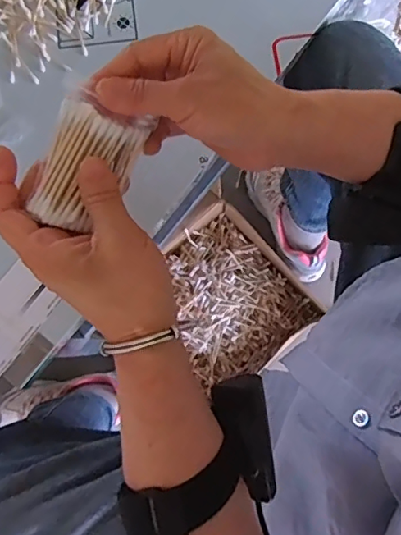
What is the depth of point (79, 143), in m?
0.309
